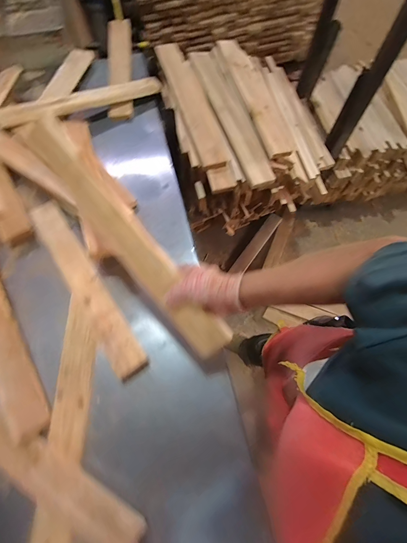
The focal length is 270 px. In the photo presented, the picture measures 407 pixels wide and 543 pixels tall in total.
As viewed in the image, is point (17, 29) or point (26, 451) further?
point (17, 29)

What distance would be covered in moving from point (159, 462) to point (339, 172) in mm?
1291

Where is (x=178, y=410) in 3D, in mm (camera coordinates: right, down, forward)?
(-55, 300, 588)

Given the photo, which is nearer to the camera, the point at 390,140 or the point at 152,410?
the point at 152,410

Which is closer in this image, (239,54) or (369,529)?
(369,529)

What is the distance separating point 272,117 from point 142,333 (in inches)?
28.51

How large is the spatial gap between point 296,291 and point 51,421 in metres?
0.540

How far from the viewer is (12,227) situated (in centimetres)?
68.2

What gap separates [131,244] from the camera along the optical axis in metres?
0.474

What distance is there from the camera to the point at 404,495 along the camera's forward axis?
0.167 m

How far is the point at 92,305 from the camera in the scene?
23.74 inches

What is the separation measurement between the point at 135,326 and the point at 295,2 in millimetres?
2131

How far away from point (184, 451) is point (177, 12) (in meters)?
2.026

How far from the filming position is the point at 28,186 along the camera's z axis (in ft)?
2.472

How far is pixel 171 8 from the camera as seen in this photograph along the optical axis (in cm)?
144.6

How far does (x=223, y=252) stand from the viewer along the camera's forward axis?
1.479m

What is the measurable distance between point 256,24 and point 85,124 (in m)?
1.517

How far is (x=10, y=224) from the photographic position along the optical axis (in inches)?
26.93

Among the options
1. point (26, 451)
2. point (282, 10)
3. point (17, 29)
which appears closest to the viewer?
point (26, 451)

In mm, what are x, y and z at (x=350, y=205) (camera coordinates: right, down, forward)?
(913, -413, 1663)

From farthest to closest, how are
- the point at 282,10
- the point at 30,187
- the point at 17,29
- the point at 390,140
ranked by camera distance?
the point at 282,10, the point at 390,140, the point at 17,29, the point at 30,187

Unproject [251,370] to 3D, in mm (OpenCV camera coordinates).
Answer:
(234, 482, 1323)

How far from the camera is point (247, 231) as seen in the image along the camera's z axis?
145.4cm
